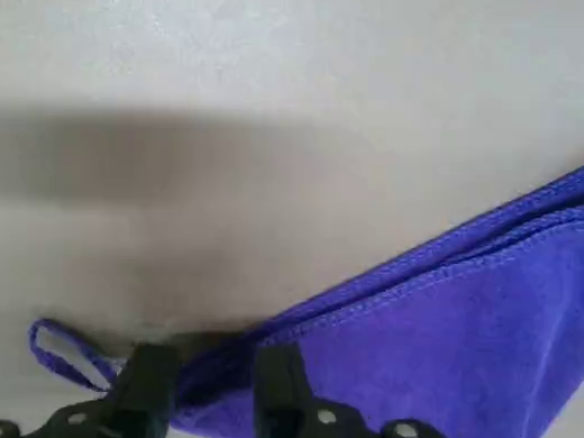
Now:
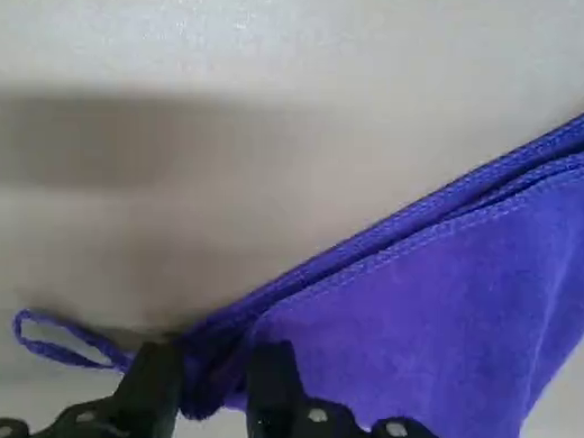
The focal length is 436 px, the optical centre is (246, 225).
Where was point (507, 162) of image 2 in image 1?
[503, 213]
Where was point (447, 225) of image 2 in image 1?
[444, 271]
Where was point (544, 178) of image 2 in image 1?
[539, 230]
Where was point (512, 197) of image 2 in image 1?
[508, 247]
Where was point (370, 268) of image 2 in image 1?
[367, 309]
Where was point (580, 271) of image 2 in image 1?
[576, 320]
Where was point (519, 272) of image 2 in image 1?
[514, 320]
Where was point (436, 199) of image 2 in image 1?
[433, 246]
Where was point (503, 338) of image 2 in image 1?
[499, 384]
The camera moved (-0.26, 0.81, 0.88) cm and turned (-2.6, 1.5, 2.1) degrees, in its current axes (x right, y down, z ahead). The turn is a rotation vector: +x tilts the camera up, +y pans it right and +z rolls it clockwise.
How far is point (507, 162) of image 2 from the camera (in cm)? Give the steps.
In image 1: (503, 213)
Lens distortion: small
Corrected for the turn = (503, 213) rotated by (2.6, -1.5, -2.1) degrees = (488, 184)
Disparity in y = 184 - 162 = 22 px
Pixels from centre = 184 - 225 = -41 px
Depth = (focal length * move down - pixels from centre * move ahead) / disparity = (436 * 0.81 - (-41) * 0.88) / 22 = (353.16 - (-36.08)) / 22 = 389.24 / 22 = 17.7 cm
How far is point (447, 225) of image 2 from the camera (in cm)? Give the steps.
In image 1: (444, 271)
Lens distortion: small
Corrected for the turn = (444, 271) rotated by (2.6, -1.5, -2.1) degrees = (431, 244)
Disparity in y = 244 - 225 = 19 px
Pixels from centre = 244 - 225 = 19 px
Depth = (focal length * move down - pixels from centre * move ahead) / disparity = (436 * 0.81 - 19 * 0.88) / 19 = (353.16 - 16.72) / 19 = 336.44 / 19 = 17.7 cm
